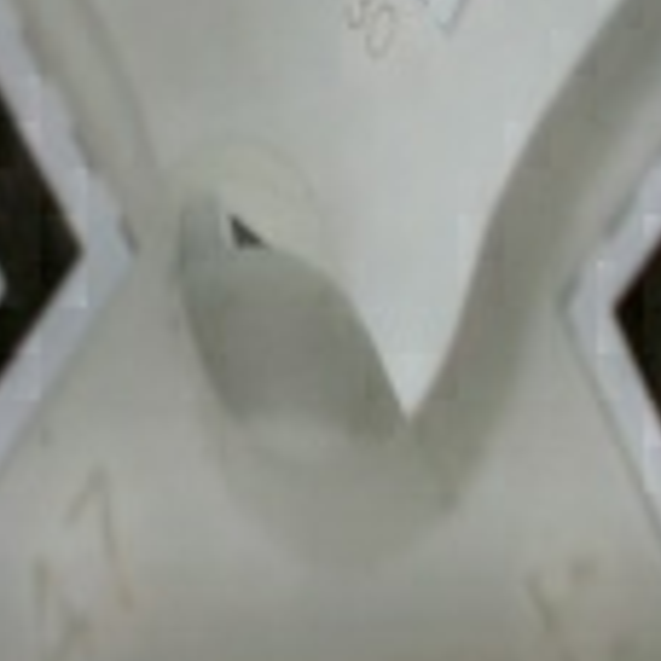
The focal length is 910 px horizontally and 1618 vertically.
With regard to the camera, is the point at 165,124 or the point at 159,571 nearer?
the point at 159,571

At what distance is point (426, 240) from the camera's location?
18.1cm

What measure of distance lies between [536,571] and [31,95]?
3.7 centimetres

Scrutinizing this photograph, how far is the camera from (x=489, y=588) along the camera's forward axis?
6.2 cm

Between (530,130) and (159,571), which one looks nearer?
(159,571)

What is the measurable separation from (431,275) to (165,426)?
128mm

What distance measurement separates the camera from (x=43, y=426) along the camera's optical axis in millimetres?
57

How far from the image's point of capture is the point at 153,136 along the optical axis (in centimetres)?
17.0

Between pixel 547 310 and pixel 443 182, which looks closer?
pixel 547 310

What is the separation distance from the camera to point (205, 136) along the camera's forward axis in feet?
0.561

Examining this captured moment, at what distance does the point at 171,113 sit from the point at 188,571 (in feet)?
0.380

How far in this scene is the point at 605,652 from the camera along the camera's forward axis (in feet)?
0.210

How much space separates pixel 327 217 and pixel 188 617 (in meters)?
0.119

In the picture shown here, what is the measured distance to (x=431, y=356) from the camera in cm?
18.5

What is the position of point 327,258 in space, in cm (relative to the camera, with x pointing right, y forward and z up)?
(-0.1, 17.8, 0.8)

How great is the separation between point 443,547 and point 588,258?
0.045 ft

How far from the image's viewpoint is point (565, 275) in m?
0.060

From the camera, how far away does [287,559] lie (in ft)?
0.199

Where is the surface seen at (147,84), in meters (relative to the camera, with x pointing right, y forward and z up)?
(-0.034, 0.168, 0.026)

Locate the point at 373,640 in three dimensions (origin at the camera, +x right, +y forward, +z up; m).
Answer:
(0.003, 0.062, -0.012)
